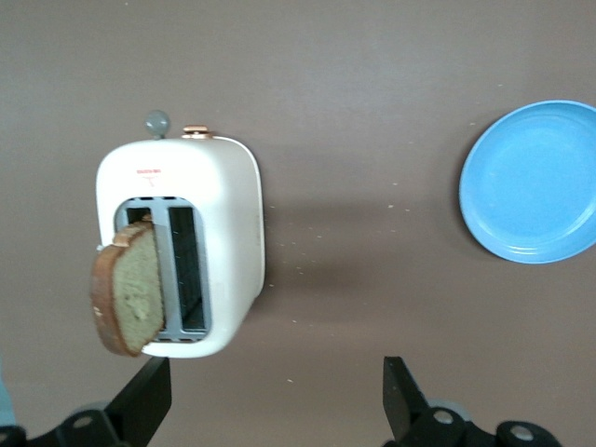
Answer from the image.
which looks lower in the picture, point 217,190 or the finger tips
The finger tips
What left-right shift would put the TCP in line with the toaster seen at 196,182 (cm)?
Left 8.4 cm
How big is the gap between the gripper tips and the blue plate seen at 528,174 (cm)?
42.6 cm
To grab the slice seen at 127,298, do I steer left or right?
Left
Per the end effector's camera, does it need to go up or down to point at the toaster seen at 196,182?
Up
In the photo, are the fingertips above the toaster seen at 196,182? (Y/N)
N
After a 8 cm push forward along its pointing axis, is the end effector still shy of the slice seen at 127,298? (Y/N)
Y
